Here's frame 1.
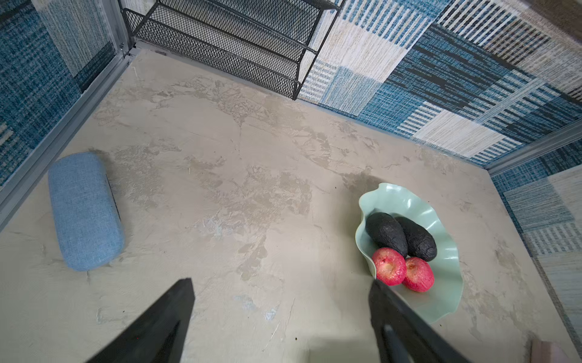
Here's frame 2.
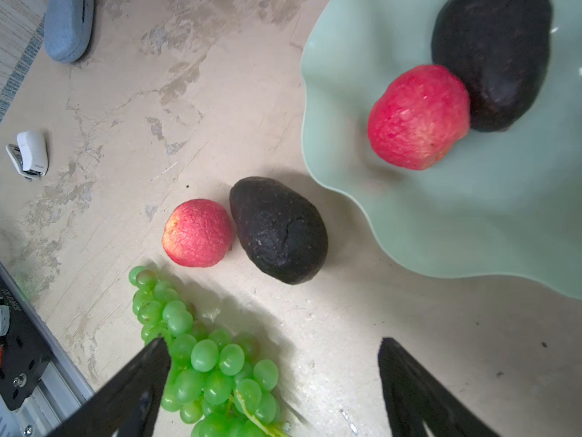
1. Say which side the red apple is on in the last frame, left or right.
right
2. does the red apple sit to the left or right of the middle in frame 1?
right
